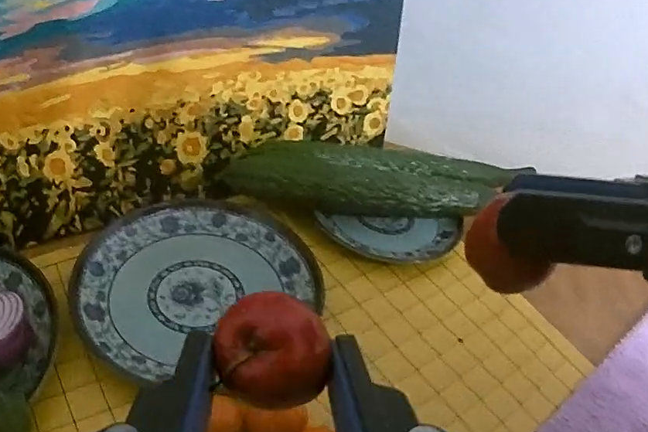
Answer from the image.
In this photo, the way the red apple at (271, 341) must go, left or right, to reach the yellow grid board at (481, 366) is right.
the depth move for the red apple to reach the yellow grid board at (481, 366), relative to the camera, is farther
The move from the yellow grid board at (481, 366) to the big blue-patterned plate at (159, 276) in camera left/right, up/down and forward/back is 0.233 metres to the left, 0.065 metres up and 0.035 metres forward.
